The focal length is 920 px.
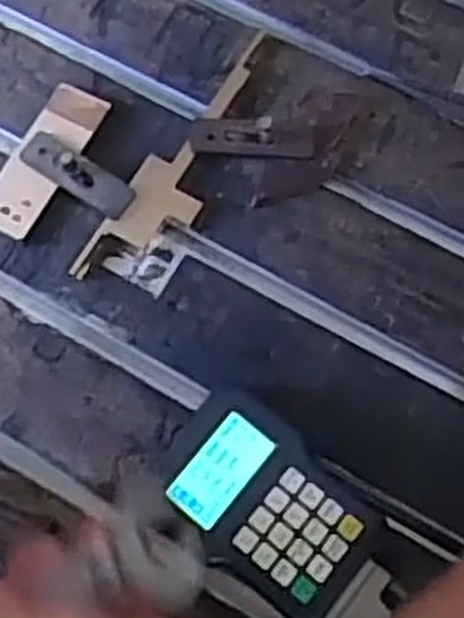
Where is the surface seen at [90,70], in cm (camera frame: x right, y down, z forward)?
(-11.9, -20.1, 76.6)

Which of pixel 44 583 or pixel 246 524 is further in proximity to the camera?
pixel 246 524

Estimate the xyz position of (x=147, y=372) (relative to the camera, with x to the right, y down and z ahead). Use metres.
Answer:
(-0.062, 0.046, 0.687)

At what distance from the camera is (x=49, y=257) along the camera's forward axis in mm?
718

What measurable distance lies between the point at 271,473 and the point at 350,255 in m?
0.176

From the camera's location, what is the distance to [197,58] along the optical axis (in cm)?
75.8

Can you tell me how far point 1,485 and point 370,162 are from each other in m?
0.363

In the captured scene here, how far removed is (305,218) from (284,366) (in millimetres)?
115

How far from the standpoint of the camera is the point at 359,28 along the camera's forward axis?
0.748 m

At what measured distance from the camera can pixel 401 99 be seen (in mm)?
729

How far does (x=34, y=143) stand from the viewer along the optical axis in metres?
0.732

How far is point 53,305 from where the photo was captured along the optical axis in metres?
0.708

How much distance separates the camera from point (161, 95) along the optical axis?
0.753 metres

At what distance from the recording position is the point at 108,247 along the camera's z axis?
714 millimetres

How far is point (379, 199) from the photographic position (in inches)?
27.67

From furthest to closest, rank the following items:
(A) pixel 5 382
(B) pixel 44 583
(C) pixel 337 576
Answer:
(A) pixel 5 382, (C) pixel 337 576, (B) pixel 44 583

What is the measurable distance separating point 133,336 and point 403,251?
8.39 inches

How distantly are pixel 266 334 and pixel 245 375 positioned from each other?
0.114 feet

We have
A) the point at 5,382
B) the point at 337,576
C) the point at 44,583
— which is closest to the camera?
the point at 44,583

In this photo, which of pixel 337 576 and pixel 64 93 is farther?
pixel 64 93

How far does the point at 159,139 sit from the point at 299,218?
134mm

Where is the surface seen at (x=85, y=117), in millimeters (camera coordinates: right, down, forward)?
(-117, -155, 735)
